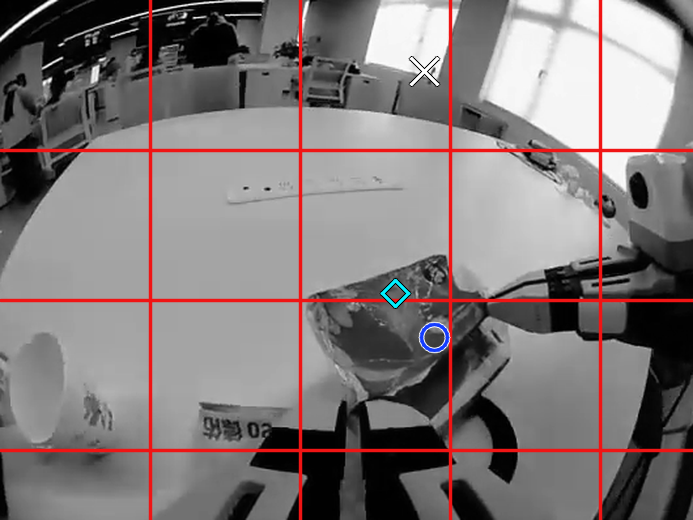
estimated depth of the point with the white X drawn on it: 107.9 inches.
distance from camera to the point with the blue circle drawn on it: 5.7 inches.
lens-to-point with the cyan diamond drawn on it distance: 6.4 inches.
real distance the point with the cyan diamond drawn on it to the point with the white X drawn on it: 142.6 inches.
